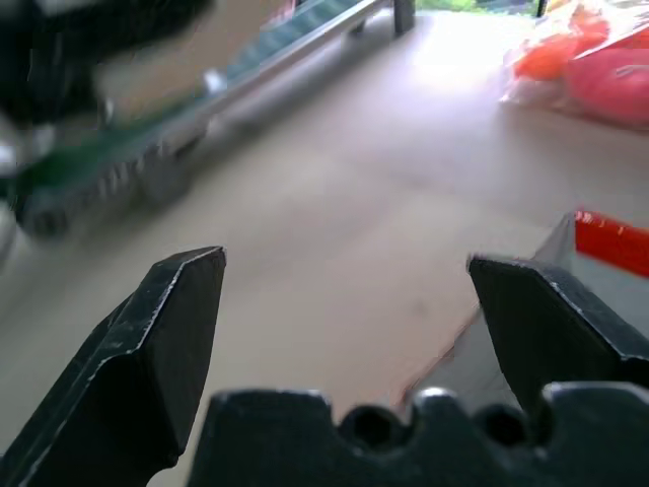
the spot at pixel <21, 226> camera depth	294 mm
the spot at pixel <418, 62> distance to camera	481 mm
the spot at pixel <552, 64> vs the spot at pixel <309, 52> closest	the spot at pixel <552, 64>
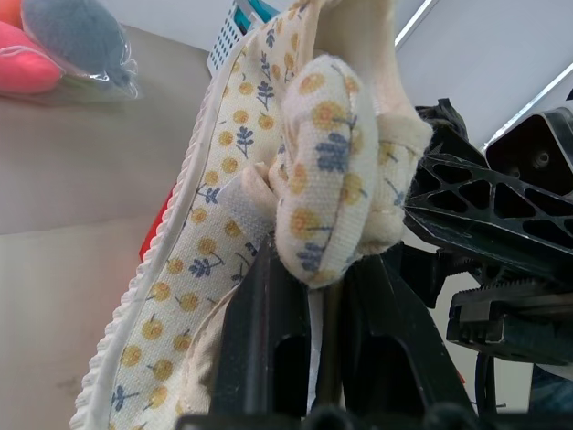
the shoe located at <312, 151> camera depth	59 mm
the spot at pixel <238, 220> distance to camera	102 mm
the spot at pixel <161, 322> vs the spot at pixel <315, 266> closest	the spot at pixel <315, 266>
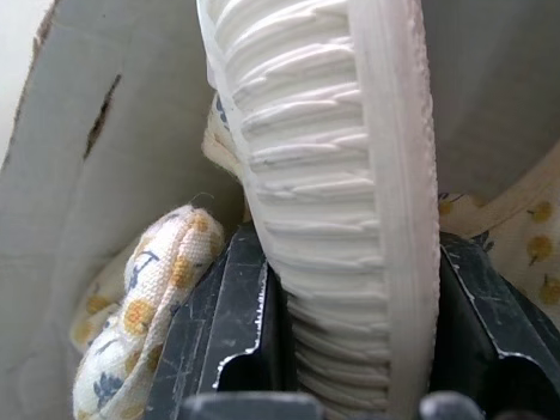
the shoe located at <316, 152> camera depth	58 mm
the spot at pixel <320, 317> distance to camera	64 mm
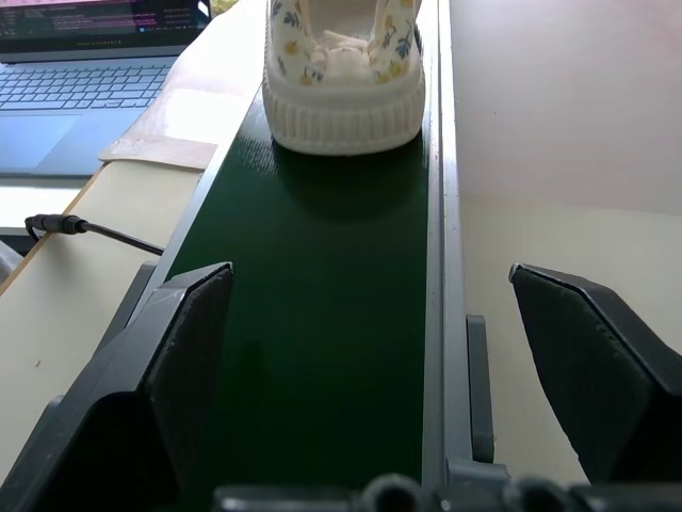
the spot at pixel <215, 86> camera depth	320 mm
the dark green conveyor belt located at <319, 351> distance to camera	109 mm
